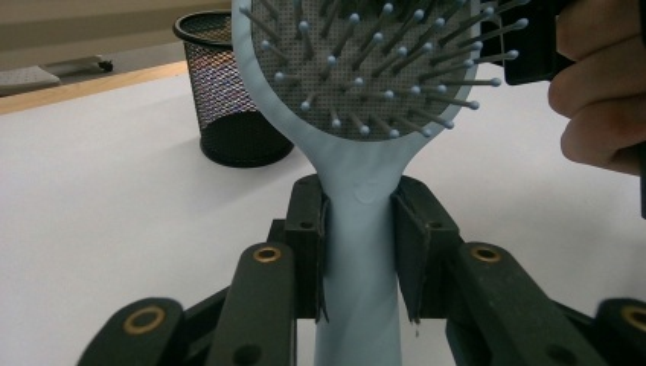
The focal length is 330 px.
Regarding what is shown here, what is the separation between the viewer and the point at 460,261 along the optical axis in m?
0.069

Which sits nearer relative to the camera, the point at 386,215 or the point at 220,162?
the point at 386,215

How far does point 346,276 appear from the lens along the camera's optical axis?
8.8cm

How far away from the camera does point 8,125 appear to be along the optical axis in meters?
0.292

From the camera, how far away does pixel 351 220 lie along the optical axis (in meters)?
0.091

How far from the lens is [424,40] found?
8.5 centimetres

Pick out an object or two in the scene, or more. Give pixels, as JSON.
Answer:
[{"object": "mesh cup", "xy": [230, 92]}]

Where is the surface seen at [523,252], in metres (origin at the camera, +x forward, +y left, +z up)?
(0.215, -0.131, -0.045)

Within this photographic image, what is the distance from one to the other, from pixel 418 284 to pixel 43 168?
0.968 feet

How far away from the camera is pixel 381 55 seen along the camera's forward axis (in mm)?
86

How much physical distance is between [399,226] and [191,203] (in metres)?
0.183

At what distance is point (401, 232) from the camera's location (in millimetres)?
88

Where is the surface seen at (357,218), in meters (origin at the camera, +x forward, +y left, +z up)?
(0.090, -0.009, -0.010)

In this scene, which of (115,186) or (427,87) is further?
(115,186)

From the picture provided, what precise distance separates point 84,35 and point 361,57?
4.749ft

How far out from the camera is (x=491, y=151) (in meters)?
0.310

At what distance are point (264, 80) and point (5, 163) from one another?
281mm

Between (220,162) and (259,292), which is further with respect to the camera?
(220,162)
